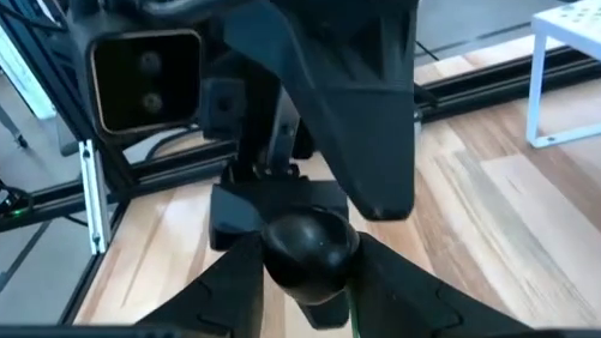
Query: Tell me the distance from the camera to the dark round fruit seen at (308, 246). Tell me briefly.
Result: 3.6 in.
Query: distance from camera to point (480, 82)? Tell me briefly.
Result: Roughly 21.1 in.
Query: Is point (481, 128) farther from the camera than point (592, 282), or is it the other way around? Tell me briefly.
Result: Point (481, 128) is farther.
